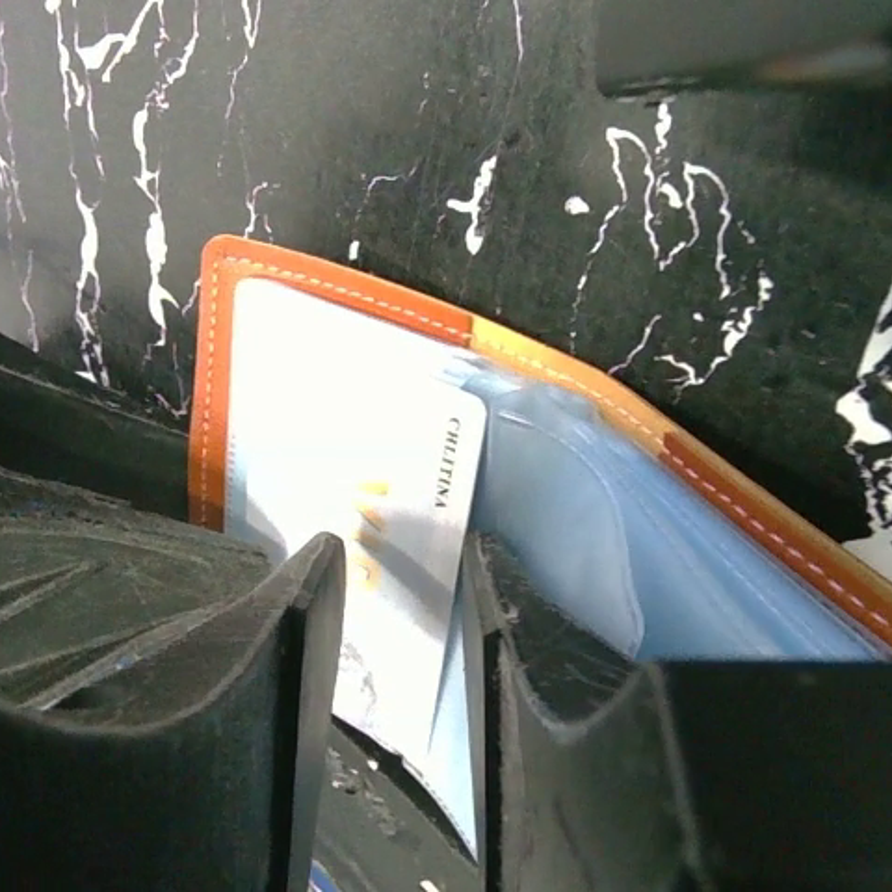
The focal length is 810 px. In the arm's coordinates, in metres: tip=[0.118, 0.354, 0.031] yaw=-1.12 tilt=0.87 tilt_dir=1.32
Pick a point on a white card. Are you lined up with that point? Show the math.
White card: at (359, 474)
Going straight down, the gripper lands at: (411, 543)
Offset right in the picture ~ -0.013 m
Offset up in the picture ~ 0.011 m
Picture right, in the arm's axes = (cos(yaw), sin(yaw)) = (cos(-1.12), sin(-1.12)) = (0.436, -0.900)
Picture up, in the arm's axes = (-sin(yaw), cos(yaw)) = (0.900, 0.436)
Move = offset right * picture right + offset up * picture up = -0.013 * (0.436, -0.900) + 0.011 * (0.900, 0.436) = (0.004, 0.016) m
Target = tip + move = (0.118, 0.354) + (0.004, 0.016) = (0.122, 0.370) m
Distance to move = sqrt(0.004**2 + 0.016**2) = 0.016 m
Lined up (within 0.02 m)? 0.016 < 0.02, so yes
